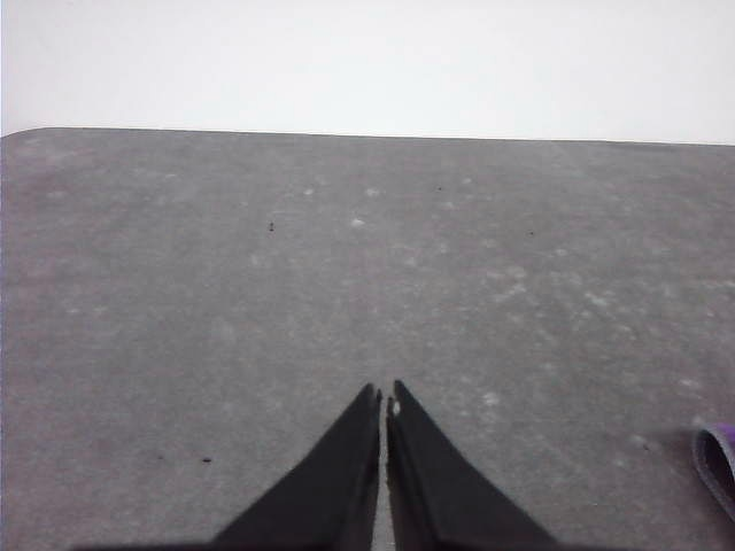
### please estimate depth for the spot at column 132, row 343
32.2 centimeters

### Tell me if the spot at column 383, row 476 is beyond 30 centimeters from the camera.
nope

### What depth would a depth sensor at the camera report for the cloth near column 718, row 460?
25.5 centimeters

